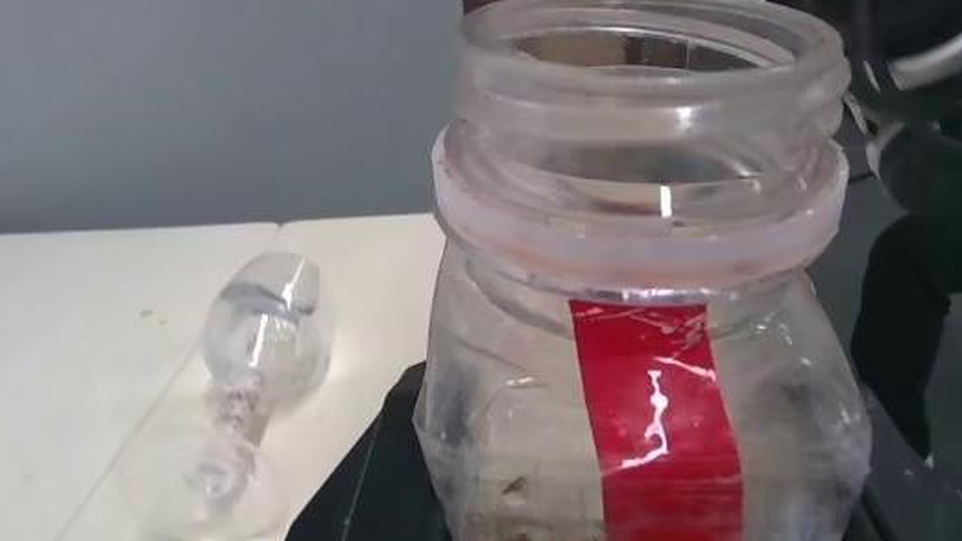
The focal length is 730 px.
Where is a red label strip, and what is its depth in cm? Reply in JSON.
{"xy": [669, 458], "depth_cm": 5.9}
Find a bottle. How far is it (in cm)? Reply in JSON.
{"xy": [660, 499], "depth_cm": 6.0}
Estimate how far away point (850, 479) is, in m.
0.063
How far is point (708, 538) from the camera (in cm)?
6.1
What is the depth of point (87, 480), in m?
0.353
